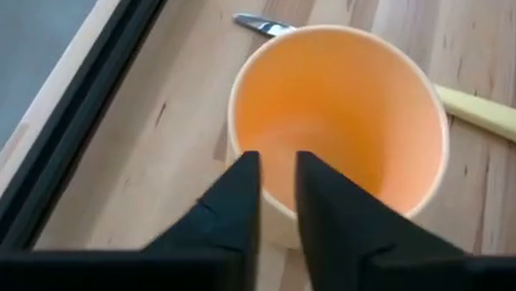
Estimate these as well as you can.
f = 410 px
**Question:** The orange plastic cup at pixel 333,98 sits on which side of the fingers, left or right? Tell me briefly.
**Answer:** In this image, the orange plastic cup at pixel 333,98 sits on the gripper's right.

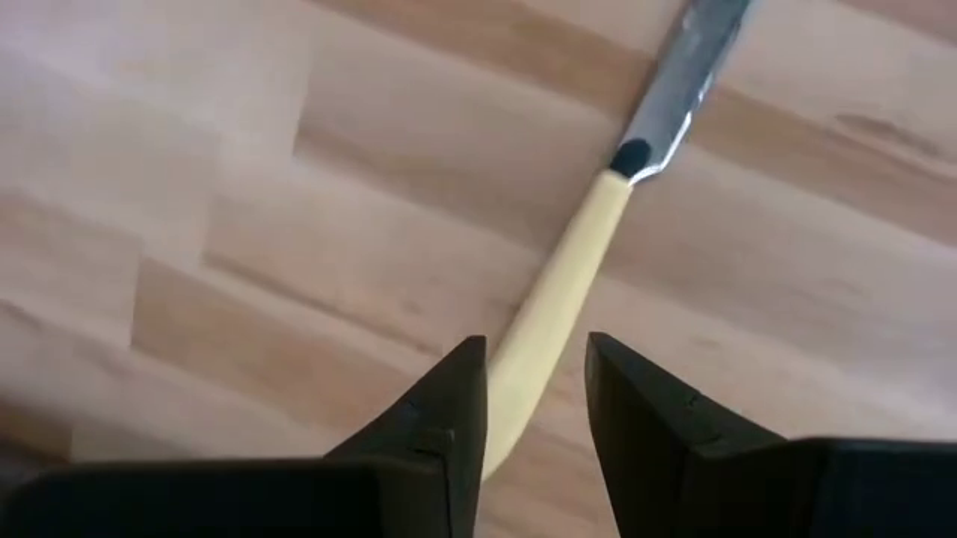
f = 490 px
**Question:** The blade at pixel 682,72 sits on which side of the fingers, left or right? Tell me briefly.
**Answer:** In this image, the blade at pixel 682,72 sits on the gripper's right.

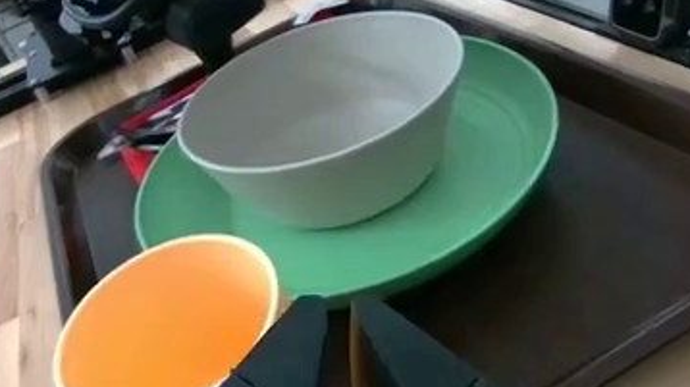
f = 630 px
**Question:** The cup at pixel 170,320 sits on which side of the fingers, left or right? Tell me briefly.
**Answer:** In this image, the cup at pixel 170,320 sits on the gripper's left.

